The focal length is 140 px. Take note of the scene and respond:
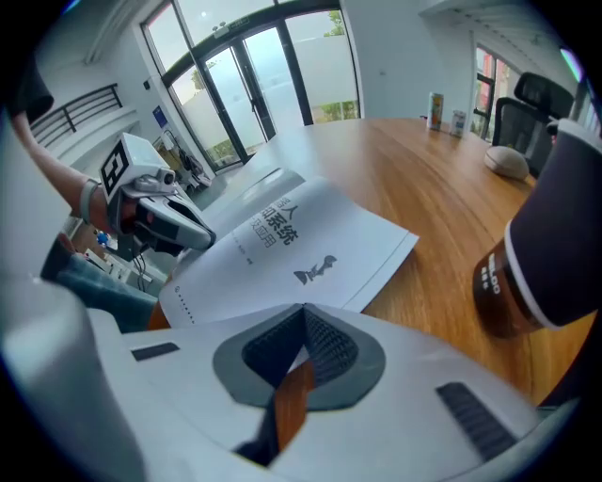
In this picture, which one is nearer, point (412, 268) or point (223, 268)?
point (412, 268)

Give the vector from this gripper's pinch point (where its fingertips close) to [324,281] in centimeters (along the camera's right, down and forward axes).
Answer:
(2.5, -1.4, 1.3)

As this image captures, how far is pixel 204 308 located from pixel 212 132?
12.589ft

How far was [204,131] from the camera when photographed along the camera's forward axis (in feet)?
7.826

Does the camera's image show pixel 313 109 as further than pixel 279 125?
No

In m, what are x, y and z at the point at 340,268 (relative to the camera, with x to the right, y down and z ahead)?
(0.033, 0.028, 0.123)

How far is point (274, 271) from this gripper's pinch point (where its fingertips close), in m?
0.039

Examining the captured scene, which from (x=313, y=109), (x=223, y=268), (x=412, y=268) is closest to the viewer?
(x=412, y=268)

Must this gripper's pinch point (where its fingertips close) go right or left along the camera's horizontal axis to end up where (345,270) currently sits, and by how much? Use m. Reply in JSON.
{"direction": "right", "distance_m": 0.045}

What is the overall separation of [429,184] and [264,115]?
10.312 ft

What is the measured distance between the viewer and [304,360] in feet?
0.332

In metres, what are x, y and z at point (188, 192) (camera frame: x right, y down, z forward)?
(-2.843, -1.108, 2.906)

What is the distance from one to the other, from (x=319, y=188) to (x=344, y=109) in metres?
3.034

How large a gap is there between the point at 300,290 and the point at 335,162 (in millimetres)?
274

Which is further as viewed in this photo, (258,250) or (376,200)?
(376,200)

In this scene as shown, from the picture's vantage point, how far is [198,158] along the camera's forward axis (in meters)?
2.675

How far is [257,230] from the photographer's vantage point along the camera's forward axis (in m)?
0.161

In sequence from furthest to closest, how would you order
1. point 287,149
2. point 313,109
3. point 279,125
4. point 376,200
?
point 279,125
point 313,109
point 287,149
point 376,200

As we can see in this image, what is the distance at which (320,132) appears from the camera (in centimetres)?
49.6

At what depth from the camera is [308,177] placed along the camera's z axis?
26.4 centimetres

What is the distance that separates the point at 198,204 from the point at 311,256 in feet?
9.963

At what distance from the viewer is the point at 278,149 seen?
45.2 cm

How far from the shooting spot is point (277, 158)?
0.388 m

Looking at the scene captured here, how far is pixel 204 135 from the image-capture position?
2.450 m

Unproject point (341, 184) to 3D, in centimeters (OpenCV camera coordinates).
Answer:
(6.5, -8.6, 22.4)

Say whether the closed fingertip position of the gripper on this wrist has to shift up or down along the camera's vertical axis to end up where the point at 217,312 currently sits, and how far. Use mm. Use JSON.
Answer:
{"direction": "down", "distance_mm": 22}

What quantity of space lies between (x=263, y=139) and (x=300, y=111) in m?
0.945
